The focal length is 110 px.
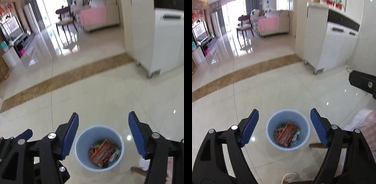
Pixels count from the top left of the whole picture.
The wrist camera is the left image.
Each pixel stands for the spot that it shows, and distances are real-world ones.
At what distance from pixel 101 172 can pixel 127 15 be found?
139.7 centimetres

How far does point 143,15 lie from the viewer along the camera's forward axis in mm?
619

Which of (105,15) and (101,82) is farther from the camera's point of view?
(105,15)

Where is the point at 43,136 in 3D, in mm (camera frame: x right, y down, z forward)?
(-450, 404, 865)

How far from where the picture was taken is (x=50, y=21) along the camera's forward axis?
13.807 feet

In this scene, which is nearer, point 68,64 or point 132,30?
point 132,30

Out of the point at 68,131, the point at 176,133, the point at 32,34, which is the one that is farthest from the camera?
the point at 32,34

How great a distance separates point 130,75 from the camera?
1.08 metres

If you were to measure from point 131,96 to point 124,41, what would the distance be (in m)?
1.09

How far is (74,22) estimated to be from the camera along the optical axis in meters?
2.71

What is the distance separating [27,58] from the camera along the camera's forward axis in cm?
228.9

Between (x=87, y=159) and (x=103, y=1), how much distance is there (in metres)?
2.84

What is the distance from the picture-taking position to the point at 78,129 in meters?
0.84

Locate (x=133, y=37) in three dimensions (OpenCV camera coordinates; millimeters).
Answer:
(415, -555, 958)

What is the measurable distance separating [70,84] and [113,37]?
1266mm

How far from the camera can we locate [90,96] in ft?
3.37

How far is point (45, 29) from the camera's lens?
13.753 feet
